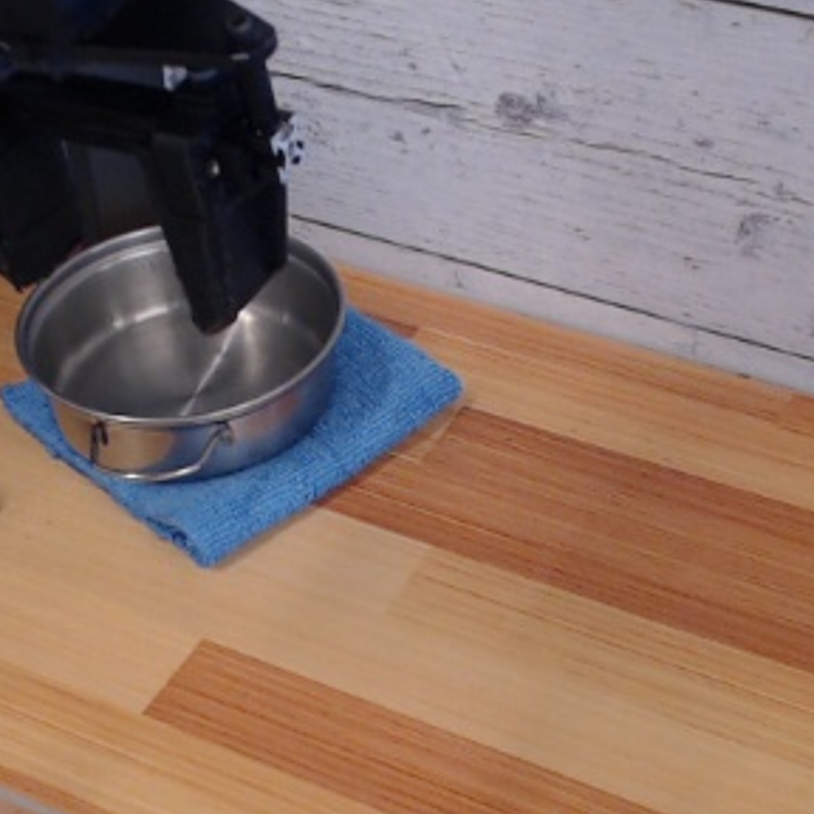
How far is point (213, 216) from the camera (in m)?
0.332
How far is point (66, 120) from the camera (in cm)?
34.8
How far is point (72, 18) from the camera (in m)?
0.321
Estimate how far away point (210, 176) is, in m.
0.328
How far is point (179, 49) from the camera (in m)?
0.314
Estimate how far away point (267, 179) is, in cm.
32.9
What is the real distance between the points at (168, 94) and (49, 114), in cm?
2.8
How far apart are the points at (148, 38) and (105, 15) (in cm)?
1.5
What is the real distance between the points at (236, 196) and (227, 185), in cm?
0.4
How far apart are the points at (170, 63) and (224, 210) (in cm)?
3.1
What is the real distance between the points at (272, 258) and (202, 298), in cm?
2.3
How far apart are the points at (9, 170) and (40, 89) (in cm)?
3.0
